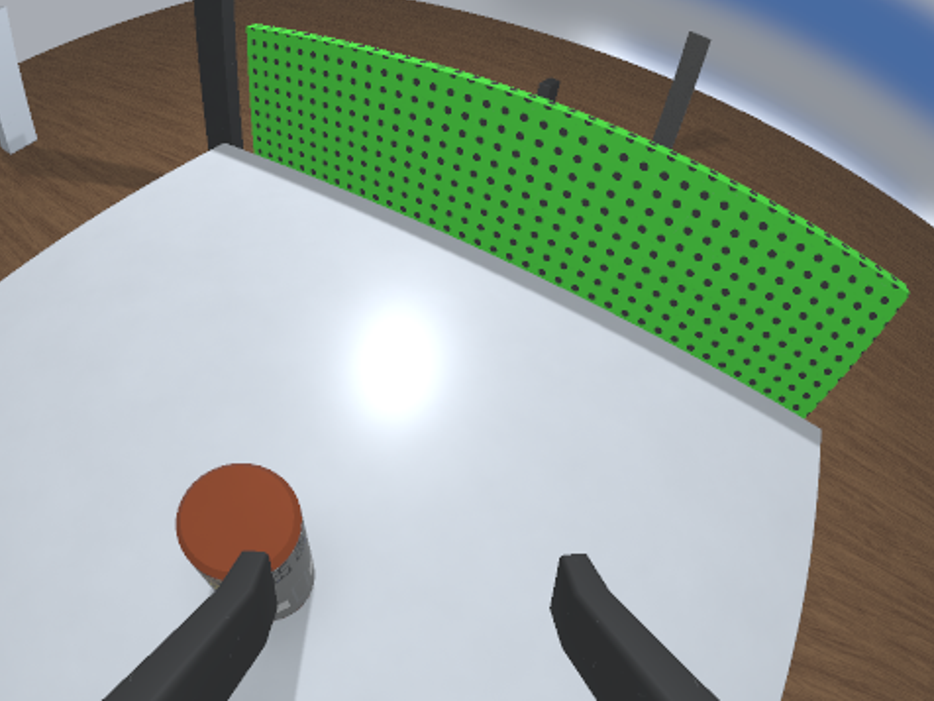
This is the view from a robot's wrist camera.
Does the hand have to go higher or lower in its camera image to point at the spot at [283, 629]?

Down

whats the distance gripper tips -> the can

Approx. 170 millimetres

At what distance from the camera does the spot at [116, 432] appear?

Approx. 416 millimetres

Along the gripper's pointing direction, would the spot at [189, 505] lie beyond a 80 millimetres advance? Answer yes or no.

Yes

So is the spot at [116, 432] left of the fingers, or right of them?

Left

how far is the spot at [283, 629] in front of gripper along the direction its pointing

Approx. 153 millimetres

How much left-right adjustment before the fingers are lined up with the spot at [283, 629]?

94 millimetres to the left

